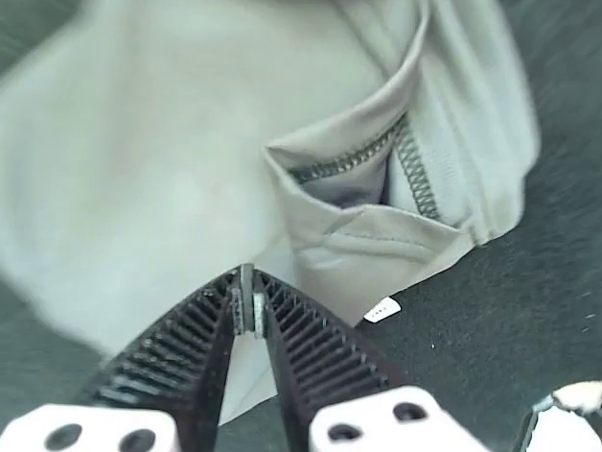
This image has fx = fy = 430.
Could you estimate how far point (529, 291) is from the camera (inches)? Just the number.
6.6
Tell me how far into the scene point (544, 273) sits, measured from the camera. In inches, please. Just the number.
6.5
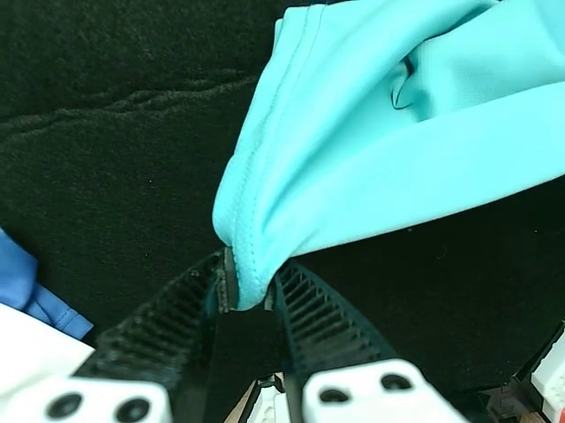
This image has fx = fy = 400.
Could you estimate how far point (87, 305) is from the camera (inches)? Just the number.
10.3
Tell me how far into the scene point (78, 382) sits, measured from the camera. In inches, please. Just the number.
2.9
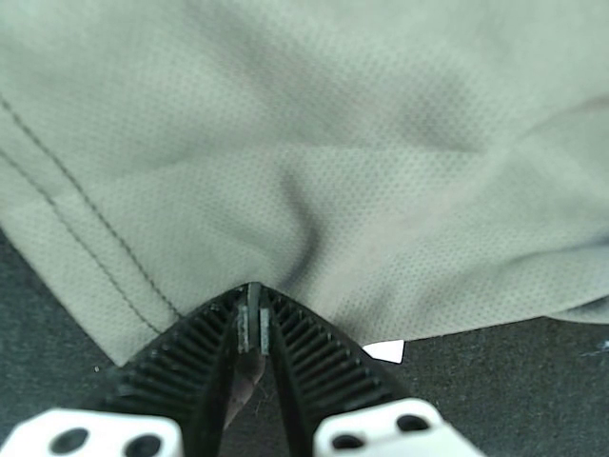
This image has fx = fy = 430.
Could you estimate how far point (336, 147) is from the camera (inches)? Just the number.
5.4
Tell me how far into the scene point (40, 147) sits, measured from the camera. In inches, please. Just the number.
5.2
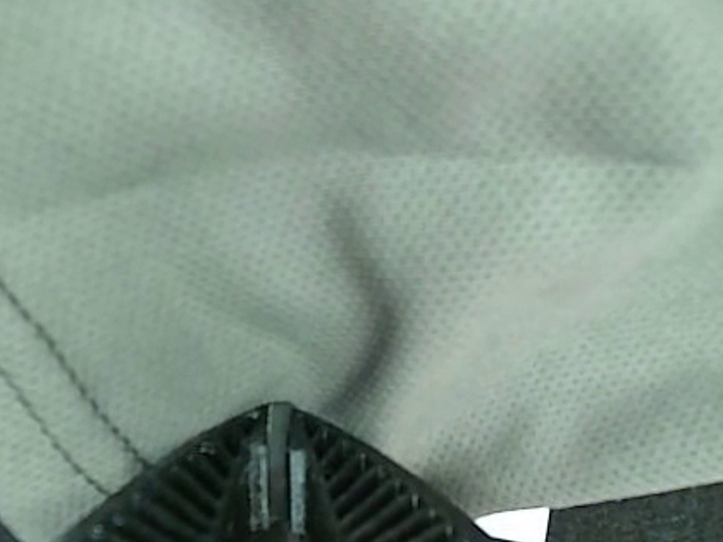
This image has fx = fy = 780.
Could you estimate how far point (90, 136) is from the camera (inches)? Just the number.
4.7
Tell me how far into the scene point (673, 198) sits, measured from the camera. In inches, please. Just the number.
4.9
